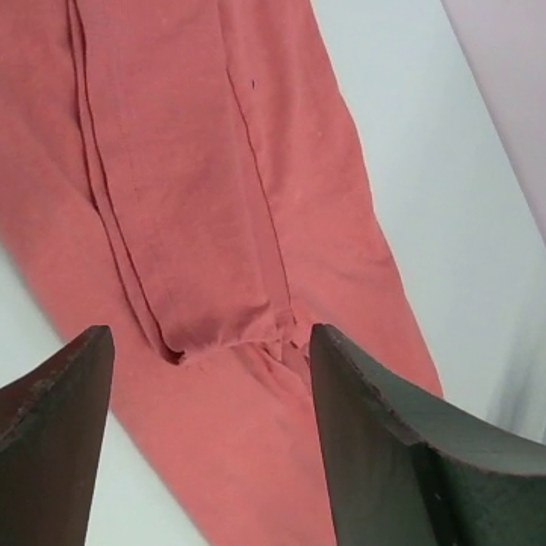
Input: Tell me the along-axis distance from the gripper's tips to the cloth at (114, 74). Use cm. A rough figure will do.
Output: 16 centimetres
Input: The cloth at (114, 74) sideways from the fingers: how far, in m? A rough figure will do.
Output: 0.04 metres left
